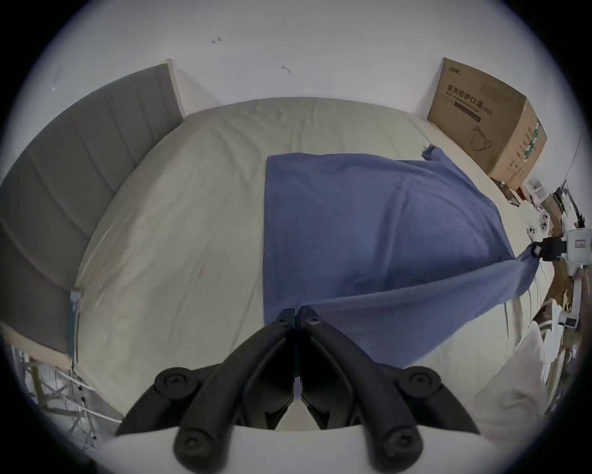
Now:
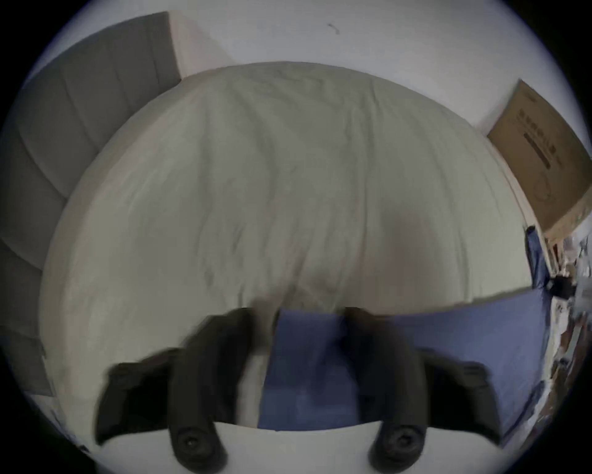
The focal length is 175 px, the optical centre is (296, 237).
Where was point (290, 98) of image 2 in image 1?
[265, 126]
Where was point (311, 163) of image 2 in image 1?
[276, 150]
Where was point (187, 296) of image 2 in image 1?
[235, 188]
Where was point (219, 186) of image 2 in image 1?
[242, 160]
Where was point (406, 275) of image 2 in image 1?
[315, 173]
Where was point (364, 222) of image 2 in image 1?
[297, 162]
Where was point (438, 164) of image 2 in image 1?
[344, 140]
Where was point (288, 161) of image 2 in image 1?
[267, 151]
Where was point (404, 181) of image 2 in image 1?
[318, 149]
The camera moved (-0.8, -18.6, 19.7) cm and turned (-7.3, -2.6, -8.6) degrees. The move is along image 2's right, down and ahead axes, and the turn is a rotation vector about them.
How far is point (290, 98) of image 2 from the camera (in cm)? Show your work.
Match in image 1: (265, 126)
Lens distortion: too large to triangulate
Estimated depth ≈ 22.2 cm
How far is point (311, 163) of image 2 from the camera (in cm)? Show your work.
Match in image 1: (276, 150)
Lens distortion: too large to triangulate
Estimated depth ≈ 15.2 cm
